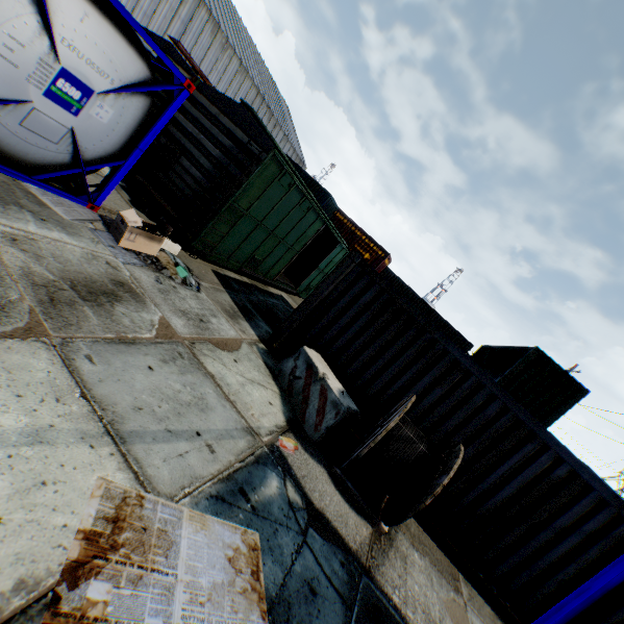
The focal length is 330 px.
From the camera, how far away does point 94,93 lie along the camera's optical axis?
5.17 meters

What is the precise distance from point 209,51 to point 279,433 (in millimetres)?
40851

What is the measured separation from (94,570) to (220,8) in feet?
159

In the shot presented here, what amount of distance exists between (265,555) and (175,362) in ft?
8.57

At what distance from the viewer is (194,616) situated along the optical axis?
7.85 feet

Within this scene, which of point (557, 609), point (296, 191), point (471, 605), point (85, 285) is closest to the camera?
point (557, 609)

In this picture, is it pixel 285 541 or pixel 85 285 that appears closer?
pixel 285 541

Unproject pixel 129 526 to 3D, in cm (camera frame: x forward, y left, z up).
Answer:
(254, 138, -162)

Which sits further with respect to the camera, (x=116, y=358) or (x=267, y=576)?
(x=116, y=358)

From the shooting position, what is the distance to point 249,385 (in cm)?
572

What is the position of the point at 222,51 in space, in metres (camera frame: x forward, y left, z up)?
(34.41, 9.20, 26.80)

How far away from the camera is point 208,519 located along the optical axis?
310 cm

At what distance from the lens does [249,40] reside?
150ft

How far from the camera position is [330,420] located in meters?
5.76

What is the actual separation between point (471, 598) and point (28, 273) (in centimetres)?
828

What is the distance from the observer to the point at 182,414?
3.94 m

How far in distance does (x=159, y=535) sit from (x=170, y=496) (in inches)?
14.4

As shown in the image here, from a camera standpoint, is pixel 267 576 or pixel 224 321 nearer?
pixel 267 576

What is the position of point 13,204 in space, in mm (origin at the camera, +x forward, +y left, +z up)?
(4676, 4138, 1486)

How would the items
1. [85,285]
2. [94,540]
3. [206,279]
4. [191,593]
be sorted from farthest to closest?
[206,279], [85,285], [191,593], [94,540]

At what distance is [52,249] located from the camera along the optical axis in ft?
14.9

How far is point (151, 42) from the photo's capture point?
5195mm

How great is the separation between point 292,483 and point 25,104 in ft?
21.1
